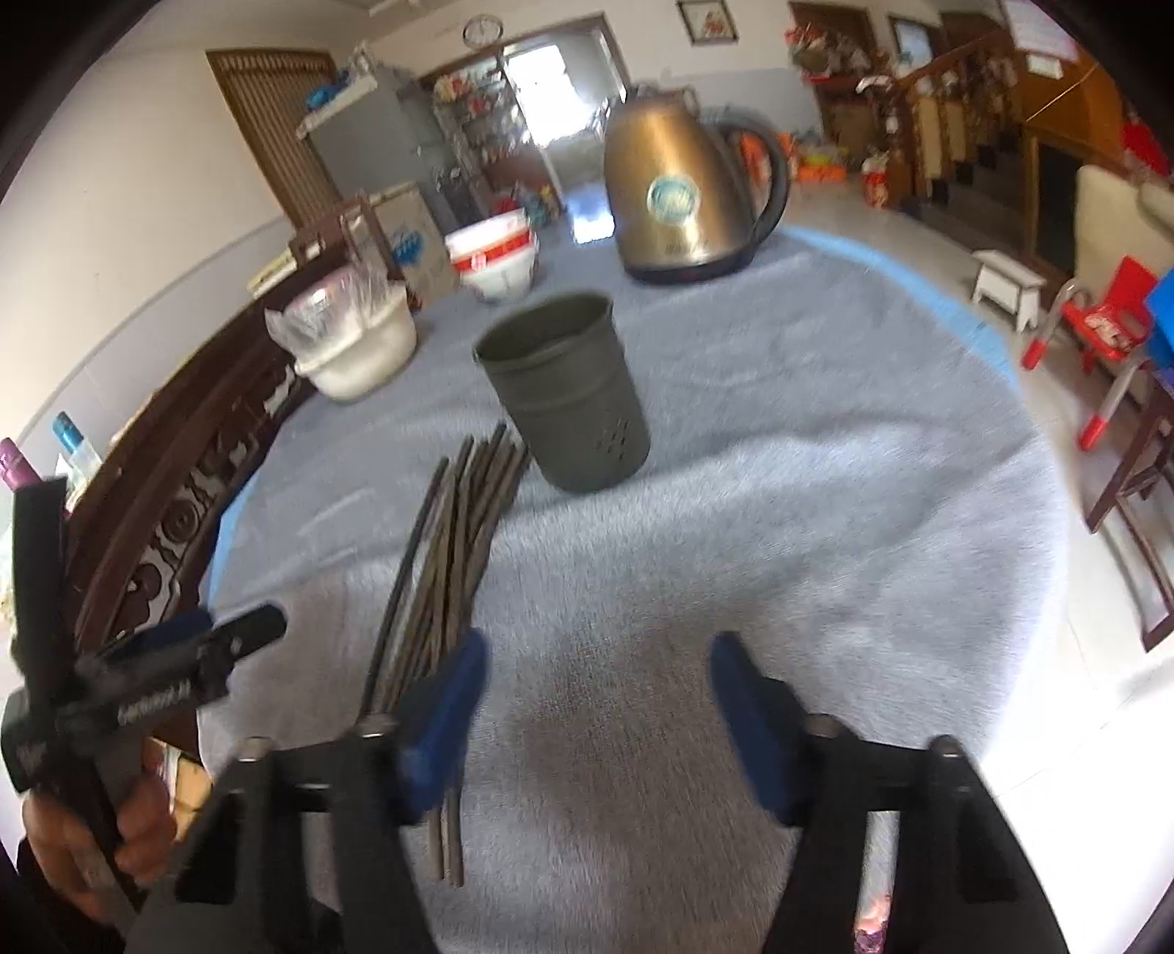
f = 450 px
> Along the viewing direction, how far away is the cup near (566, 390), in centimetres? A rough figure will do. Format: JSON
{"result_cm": 21}
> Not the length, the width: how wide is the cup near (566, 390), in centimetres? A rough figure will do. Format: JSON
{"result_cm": 7}
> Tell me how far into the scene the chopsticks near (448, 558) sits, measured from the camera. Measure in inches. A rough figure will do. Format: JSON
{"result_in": 10}
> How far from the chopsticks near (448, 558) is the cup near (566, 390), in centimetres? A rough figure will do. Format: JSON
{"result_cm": 12}
